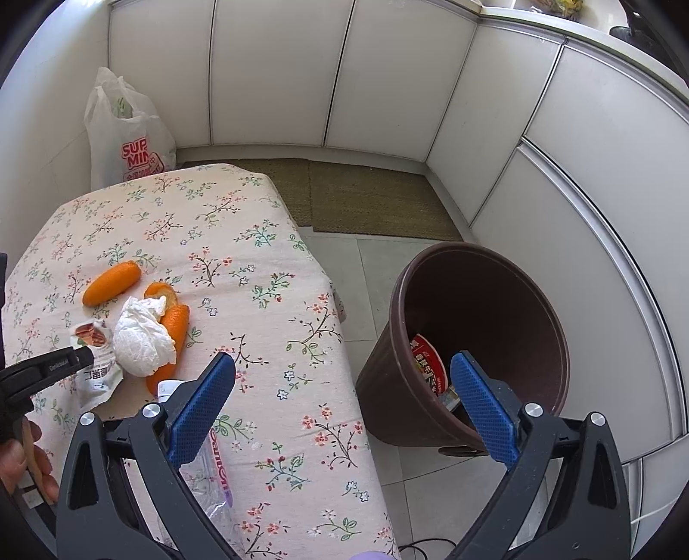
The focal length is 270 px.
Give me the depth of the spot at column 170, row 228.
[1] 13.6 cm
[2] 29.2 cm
2
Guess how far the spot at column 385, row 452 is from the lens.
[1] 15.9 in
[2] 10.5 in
1
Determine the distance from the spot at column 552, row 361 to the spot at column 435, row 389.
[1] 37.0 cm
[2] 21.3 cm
2
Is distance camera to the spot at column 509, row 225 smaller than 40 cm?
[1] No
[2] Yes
1
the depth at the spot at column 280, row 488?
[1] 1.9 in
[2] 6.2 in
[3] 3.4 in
2
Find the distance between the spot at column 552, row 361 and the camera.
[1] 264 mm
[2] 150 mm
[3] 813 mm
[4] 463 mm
1
